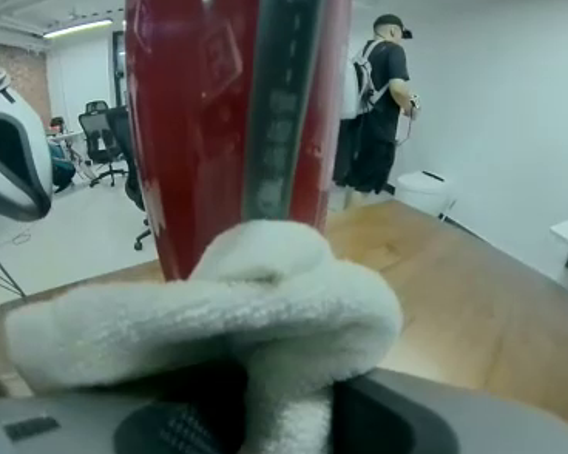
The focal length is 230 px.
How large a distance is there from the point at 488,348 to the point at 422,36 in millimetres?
3223

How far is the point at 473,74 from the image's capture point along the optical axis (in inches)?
64.16

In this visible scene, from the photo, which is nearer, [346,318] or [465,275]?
[346,318]

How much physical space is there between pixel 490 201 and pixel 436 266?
2134 millimetres

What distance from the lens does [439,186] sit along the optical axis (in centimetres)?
202.0

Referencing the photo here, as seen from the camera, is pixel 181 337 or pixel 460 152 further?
pixel 460 152

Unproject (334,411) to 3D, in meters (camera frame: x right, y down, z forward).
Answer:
(0.018, 0.068, 0.070)

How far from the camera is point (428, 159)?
236.9cm

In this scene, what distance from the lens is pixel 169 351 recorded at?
0.208 ft

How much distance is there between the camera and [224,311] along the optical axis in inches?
2.46

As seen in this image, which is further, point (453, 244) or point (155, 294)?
point (453, 244)

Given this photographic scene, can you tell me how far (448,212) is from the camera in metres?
2.212

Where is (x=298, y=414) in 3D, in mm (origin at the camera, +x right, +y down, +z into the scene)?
(5, 66, 68)

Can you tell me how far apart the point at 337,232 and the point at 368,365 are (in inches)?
17.63

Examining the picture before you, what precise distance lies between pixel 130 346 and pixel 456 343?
0.361 m

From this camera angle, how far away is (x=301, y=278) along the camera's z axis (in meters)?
0.070

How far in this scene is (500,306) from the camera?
305mm
